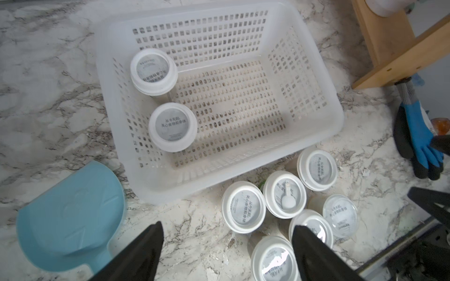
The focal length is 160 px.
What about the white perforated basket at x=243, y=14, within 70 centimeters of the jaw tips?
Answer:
Yes.
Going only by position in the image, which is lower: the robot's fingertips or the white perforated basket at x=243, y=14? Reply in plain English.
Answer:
The robot's fingertips are lower in the image.
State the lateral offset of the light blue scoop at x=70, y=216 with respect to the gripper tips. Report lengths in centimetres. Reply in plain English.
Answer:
To be in line with the light blue scoop at x=70, y=216, the fingertips should slide 25.4 centimeters to the left.
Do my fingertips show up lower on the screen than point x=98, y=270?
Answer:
No.
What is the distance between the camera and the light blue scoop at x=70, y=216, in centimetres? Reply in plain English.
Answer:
The camera's distance to the light blue scoop at x=70, y=216 comes out to 25.5 centimeters.
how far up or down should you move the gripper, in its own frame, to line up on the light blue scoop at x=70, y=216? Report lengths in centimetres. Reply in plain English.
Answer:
The up/down move of the end effector in its own frame that lines it up with the light blue scoop at x=70, y=216 is 12.6 centimeters down.
